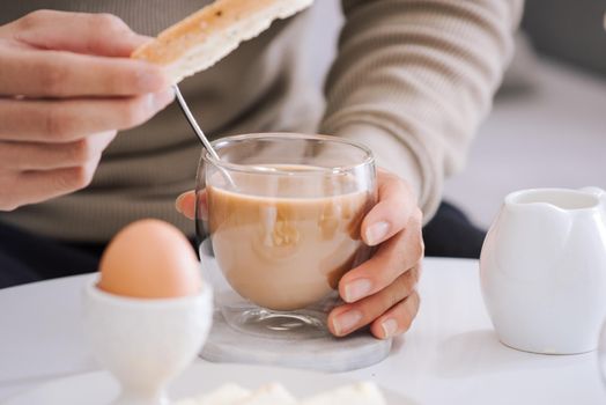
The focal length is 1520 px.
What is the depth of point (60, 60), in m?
0.756
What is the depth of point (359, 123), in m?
1.095
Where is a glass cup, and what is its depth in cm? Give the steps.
Location: (282, 228)
Edges: (261, 334), (298, 135)
Span in pixels = √((298 − 261)² + (334 − 135)²) = 202 px
Physical span ≈ 10.8 cm
Distance = focal length × physical span / span in pixels = 1520 × 10.8 / 202 = 81.3 cm
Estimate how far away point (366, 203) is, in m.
0.823
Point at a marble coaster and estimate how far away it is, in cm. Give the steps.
Location: (294, 348)
Edges: (206, 344), (389, 353)
Span in pixels = √((389 − 206)² + (353 − 344)²) = 183 px
Physical span ≈ 9.6 cm
Distance = focal length × physical span / span in pixels = 1520 × 9.6 / 183 = 79.7 cm
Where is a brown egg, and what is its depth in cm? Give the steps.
Location: (150, 263)
Edges: (101, 260), (199, 265)
Span in pixels = √((199 − 101)² + (265 − 260)²) = 98 px
Physical span ≈ 4.1 cm
Distance = focal length × physical span / span in pixels = 1520 × 4.1 / 98 = 63.6 cm
